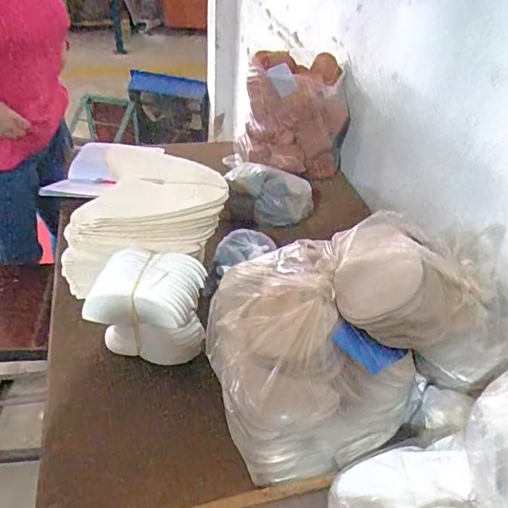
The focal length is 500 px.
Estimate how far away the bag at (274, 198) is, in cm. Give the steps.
Endpoints: (225, 179), (313, 203)
Real size ≈ 19.6 cm
Size in pixels = √((313 - 225)² + (203 - 179)²) = 91 px
Distance = focal length × real size / size in pixels = 500 × 19.6 / 91 = 107.7 cm
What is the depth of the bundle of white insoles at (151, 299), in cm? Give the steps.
Endpoints: (82, 306), (198, 306)
Real size ≈ 18.5 cm
Size in pixels = 198 - 82 = 116 px
Distance = focal length × real size / size in pixels = 500 × 18.5 / 116 = 79.7 cm
